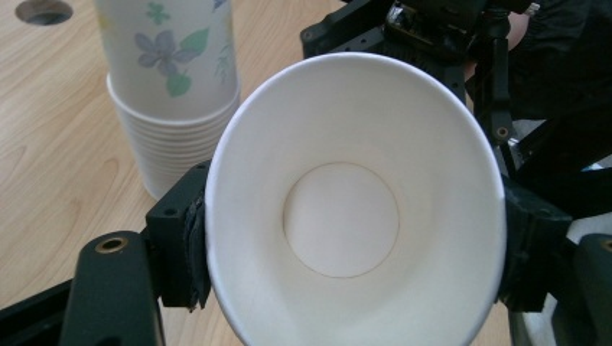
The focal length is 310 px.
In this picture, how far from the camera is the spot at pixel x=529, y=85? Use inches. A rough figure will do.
~10 in.
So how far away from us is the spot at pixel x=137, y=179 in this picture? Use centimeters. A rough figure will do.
~25 cm.
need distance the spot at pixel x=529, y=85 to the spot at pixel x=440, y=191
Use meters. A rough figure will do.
~0.23 m.
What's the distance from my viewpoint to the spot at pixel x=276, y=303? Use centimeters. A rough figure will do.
~9 cm.
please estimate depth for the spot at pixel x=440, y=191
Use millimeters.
~92 mm.
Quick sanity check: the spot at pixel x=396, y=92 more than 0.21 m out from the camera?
No.
